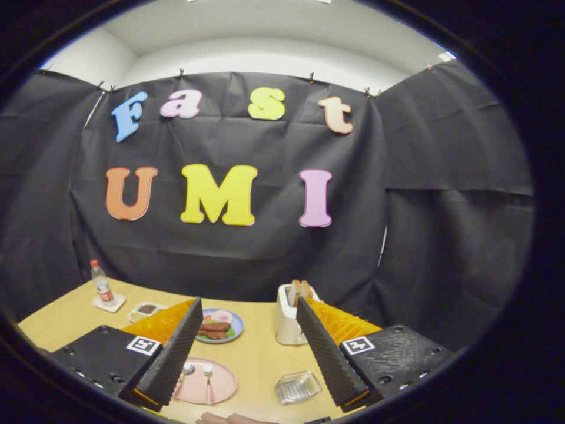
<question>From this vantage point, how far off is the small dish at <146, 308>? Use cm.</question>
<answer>Around 47.0 cm.</answer>
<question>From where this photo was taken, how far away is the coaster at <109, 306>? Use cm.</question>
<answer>Estimated at 37.9 cm.</answer>
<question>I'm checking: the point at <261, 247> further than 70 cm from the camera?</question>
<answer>Yep</answer>
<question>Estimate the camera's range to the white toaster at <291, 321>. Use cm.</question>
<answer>It's 43.5 cm away.</answer>
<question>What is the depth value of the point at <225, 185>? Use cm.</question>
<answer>That's 81.9 cm.</answer>
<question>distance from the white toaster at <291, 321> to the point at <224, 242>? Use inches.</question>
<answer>Estimated: 20.2 in.</answer>
